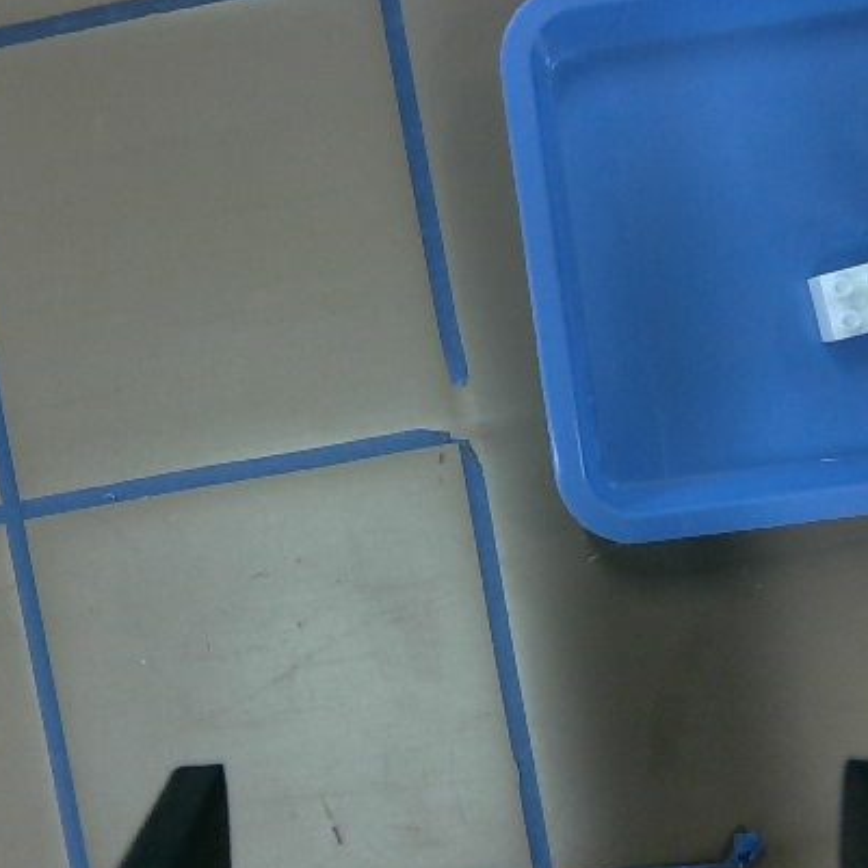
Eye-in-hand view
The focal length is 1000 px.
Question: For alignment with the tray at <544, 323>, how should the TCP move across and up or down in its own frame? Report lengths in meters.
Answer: It's 0.026 m to the right and 0.066 m up.

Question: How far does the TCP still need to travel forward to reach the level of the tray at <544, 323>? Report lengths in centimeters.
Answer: Approx. 31.9 cm.

